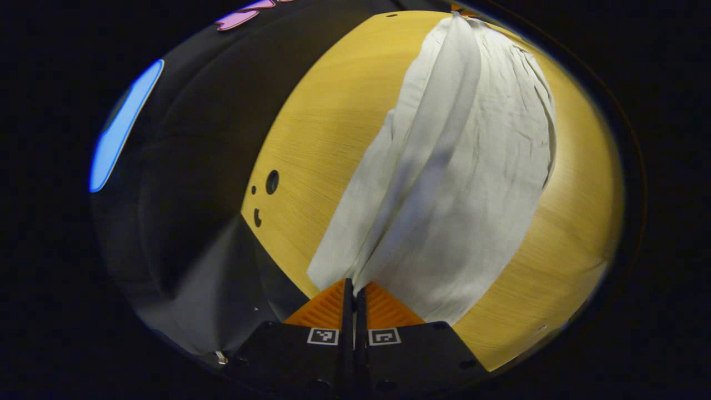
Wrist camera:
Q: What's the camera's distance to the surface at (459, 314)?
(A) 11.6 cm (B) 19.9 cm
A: (A)
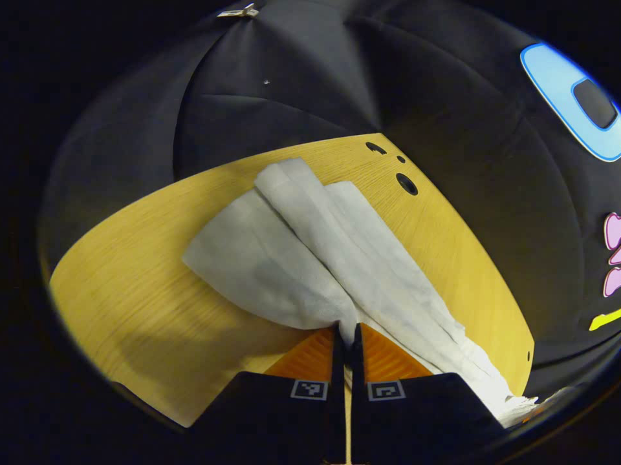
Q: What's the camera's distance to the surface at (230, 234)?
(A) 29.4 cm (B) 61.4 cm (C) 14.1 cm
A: (C)
